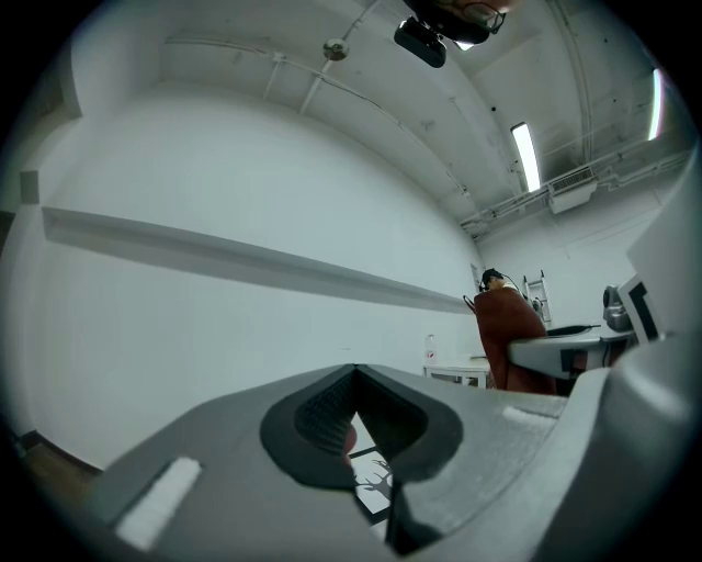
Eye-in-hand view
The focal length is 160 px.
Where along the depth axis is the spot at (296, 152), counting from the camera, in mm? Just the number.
1025
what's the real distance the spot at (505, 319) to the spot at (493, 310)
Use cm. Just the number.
1.8
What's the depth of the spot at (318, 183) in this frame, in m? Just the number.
1.064
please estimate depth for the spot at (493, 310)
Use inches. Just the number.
6.1
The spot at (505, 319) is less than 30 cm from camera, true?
yes
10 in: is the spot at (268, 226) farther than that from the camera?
yes
